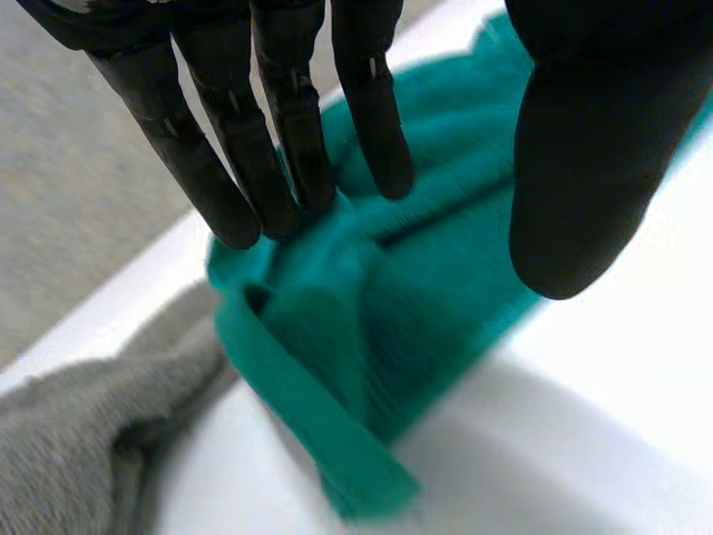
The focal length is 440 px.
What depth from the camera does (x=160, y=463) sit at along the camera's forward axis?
213 mm

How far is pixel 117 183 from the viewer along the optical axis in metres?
0.57

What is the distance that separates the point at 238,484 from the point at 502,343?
4.79 inches

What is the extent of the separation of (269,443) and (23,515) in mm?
90

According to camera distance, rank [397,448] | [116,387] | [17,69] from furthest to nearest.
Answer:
[17,69] → [116,387] → [397,448]

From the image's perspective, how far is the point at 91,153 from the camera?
0.54 meters

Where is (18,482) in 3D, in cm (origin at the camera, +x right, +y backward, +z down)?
(-13.0, -16.6, 8.1)

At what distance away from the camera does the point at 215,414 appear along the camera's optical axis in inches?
8.66

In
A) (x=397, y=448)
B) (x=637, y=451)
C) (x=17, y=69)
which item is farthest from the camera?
(x=17, y=69)

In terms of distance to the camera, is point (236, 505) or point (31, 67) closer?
point (236, 505)

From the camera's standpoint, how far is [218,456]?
0.652 ft

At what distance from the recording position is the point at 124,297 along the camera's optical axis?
0.50 meters

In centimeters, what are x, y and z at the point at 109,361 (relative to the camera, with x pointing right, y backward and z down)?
(-15.3, -26.9, 5.6)

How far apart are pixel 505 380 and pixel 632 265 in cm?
6.3

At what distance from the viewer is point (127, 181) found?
575 mm

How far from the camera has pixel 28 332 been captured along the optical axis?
1.847 feet

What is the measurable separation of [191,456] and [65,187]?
47.6 centimetres

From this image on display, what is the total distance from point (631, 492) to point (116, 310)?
0.51m

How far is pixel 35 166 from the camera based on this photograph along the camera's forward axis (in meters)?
0.52

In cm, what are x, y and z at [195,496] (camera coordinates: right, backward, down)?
(-7.0, -18.8, 9.8)

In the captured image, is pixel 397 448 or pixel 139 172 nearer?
pixel 397 448

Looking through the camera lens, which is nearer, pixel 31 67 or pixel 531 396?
pixel 531 396

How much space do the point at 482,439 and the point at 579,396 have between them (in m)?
0.03
